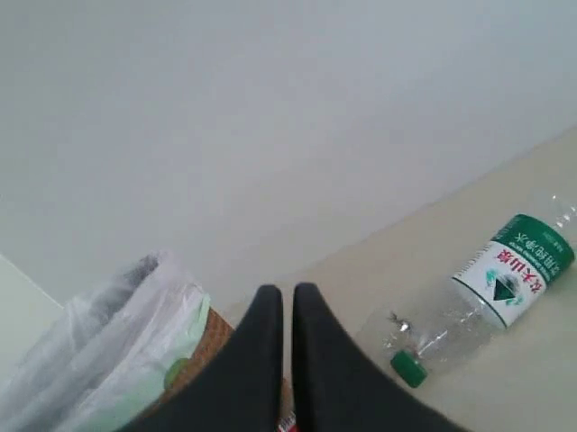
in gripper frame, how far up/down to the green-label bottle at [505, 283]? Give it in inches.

You'd move 5.6 in down.

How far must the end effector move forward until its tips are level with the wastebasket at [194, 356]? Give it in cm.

That'd be 27.2 cm.

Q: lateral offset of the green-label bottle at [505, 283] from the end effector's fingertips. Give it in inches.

Probably 7.8 in to the right.

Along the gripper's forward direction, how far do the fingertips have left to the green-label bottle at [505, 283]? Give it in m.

The green-label bottle at [505, 283]: 0.246 m.

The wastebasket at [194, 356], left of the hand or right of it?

Left for the wastebasket at [194, 356].

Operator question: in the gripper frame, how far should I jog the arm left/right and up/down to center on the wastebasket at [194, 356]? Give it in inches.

Move the gripper 3.6 in to the left and 9.5 in down.

